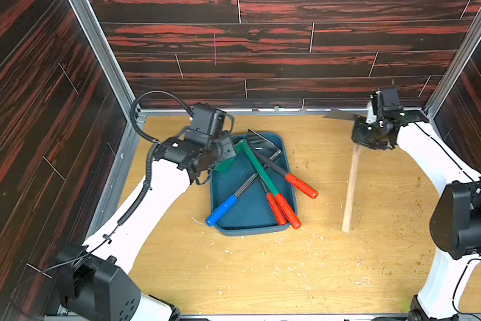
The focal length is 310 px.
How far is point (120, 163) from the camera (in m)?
1.124
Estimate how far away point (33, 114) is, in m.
0.743
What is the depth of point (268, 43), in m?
1.004
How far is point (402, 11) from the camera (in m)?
0.931
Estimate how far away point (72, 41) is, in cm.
89.7
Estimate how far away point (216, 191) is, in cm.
99.3
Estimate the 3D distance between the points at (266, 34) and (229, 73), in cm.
21.1
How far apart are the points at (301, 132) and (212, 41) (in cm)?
44.4
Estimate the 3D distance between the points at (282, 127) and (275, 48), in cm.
30.3
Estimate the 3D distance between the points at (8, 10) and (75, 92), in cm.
26.9
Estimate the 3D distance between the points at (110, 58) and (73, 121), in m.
0.271
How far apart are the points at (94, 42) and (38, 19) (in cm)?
22.1
